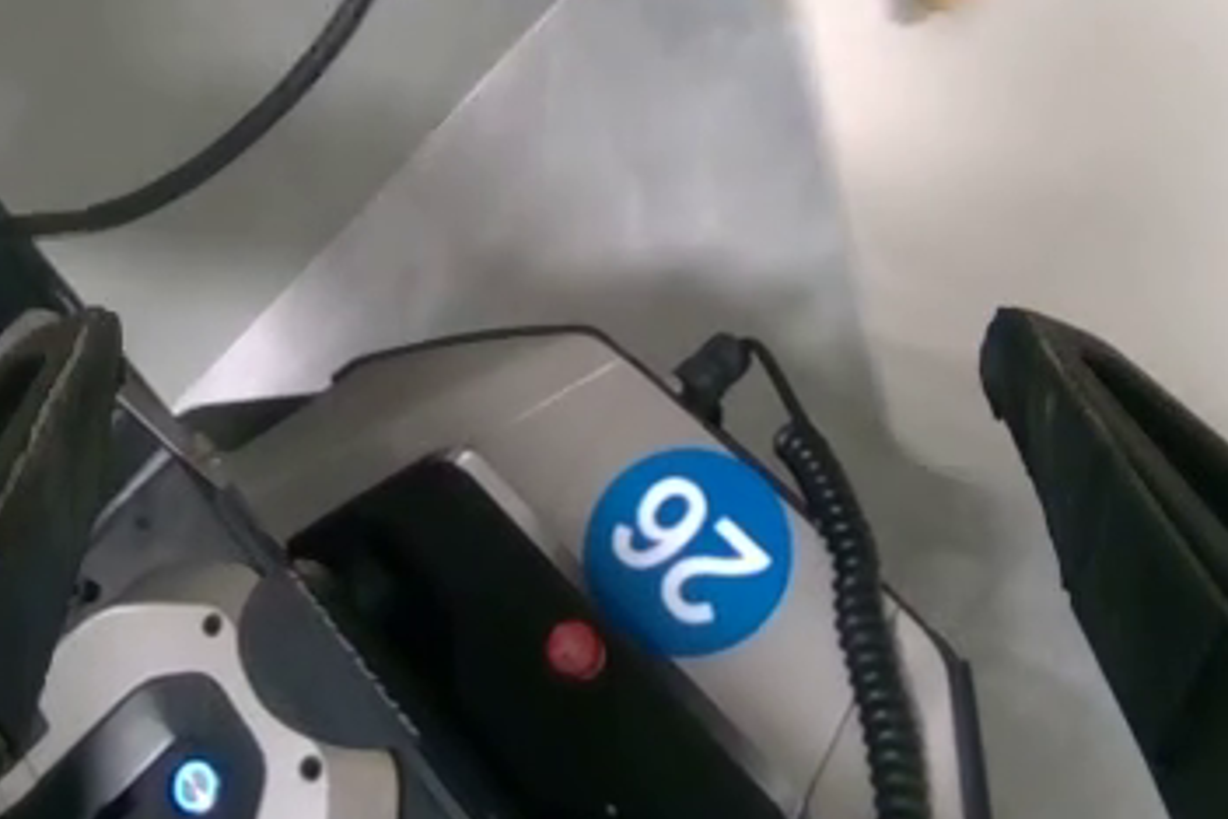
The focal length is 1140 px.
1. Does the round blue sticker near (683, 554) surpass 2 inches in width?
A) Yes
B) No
A) Yes
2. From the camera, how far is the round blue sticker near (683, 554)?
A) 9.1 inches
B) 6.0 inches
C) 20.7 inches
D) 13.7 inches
C) 20.7 inches
